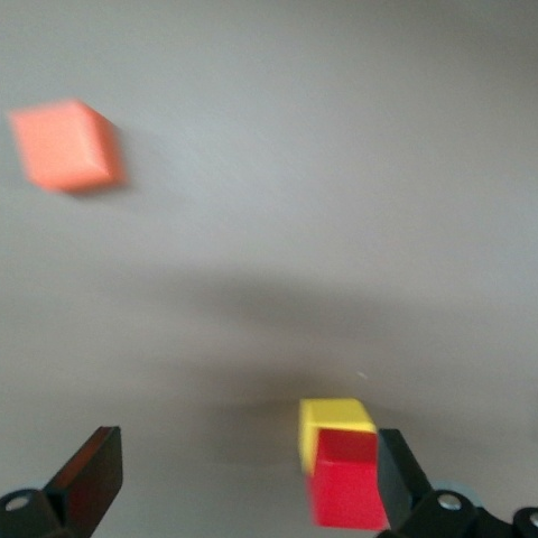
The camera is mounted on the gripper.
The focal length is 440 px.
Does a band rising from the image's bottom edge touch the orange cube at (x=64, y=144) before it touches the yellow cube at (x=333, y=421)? no
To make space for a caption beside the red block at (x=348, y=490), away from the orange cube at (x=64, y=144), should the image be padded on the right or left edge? right
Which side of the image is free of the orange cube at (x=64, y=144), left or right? right
